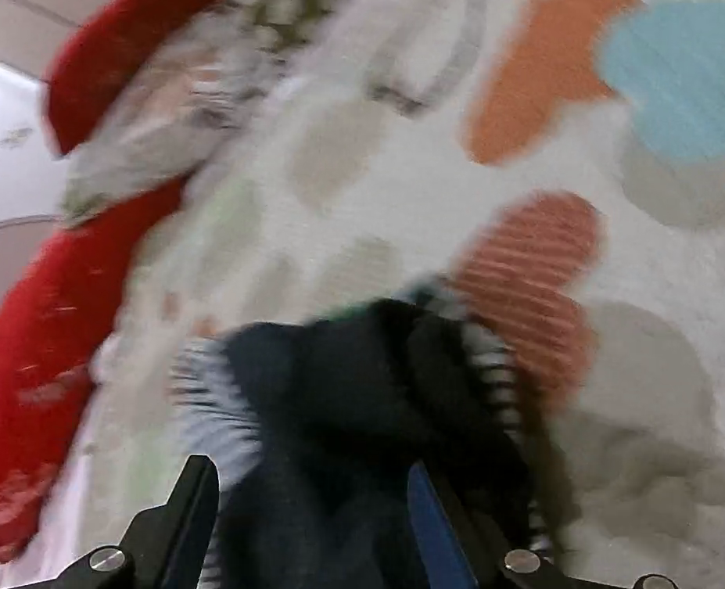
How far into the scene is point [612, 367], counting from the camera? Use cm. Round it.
About 13cm from the camera.
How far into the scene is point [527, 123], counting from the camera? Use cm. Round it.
About 19cm from the camera.
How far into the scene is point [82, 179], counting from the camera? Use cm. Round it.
About 67cm from the camera.
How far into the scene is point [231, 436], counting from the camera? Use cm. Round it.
About 16cm from the camera.
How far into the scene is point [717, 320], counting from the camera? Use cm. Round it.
About 11cm from the camera.
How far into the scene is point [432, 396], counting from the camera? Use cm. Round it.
About 11cm from the camera.
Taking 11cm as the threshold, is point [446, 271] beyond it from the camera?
Yes
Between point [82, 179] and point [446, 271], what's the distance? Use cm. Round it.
Somewhere around 69cm.
